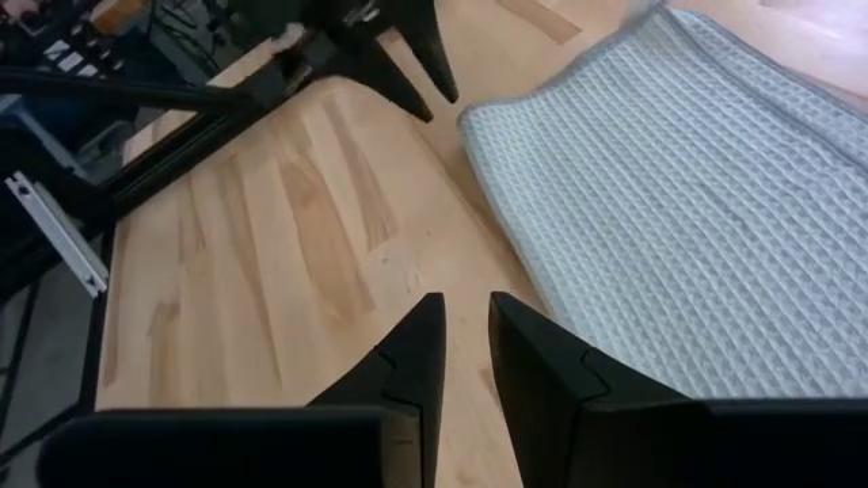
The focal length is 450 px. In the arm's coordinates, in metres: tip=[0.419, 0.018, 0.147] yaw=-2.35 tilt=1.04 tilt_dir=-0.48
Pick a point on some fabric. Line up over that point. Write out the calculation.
Fabric: at (673, 175)
Going straight down, the gripper lands at: (590, 437)
Offset right in the picture ≈ 0.079 m
Offset up in the picture ≈ 0.144 m
Picture right, in the arm's axes = (cos(yaw), sin(yaw)) = (cos(-2.35), sin(-2.35)) = (-0.703, -0.711)
Picture up, in the arm's axes = (-sin(yaw), cos(yaw)) = (0.711, -0.703)
Move = offset right × picture right + offset up × picture up = 0.079 × (-0.703, -0.711) + 0.144 × (0.711, -0.703) = (0.047, -0.157) m
Target = tip + move = (0.419, 0.018) + (0.047, -0.157) = (0.466, -0.139) m
Distance to move = √(0.047² + (-0.157)²) = 0.164 m
Lined up to begin with (within 0.02 m)? 0.164 ≥ 0.02, so no
